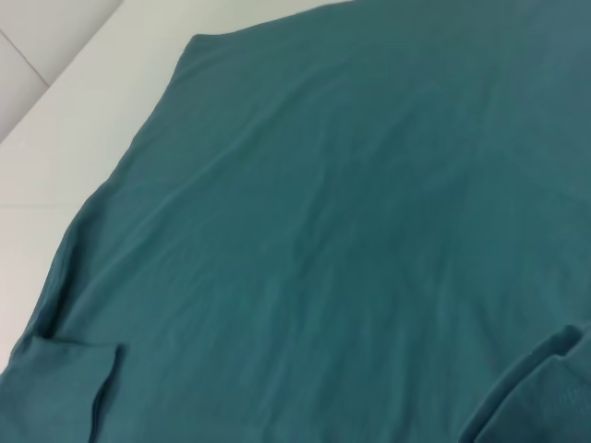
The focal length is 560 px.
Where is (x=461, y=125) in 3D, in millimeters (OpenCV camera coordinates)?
(114, -69, 398)

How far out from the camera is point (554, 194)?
328 millimetres

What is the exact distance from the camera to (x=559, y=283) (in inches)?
11.43

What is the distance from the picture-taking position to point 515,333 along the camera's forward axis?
0.282m

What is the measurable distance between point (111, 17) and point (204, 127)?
0.460m

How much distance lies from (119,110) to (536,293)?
1.726ft

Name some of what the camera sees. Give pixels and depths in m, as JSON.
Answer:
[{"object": "blue shirt", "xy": [351, 232], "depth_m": 0.376}]

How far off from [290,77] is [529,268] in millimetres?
318

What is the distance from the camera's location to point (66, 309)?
0.449 meters

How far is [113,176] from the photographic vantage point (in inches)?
22.00

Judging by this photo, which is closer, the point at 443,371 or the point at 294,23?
the point at 443,371

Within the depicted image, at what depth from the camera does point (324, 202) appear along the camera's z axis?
0.407m

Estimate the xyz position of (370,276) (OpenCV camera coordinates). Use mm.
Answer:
(43, 32, 345)

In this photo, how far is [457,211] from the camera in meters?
0.350

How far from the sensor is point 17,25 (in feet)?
2.540

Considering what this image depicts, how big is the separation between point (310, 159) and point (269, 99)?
11.6cm

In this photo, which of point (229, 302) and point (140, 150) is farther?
point (140, 150)

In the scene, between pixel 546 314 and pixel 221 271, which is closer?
pixel 546 314
